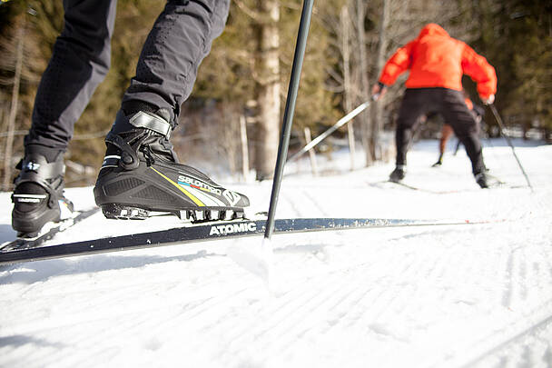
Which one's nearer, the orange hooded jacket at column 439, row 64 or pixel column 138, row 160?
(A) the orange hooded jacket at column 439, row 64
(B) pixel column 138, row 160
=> B
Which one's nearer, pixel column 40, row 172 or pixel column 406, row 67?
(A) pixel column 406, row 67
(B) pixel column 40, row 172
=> B
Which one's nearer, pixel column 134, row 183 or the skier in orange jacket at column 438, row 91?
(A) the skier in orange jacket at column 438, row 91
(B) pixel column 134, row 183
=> B
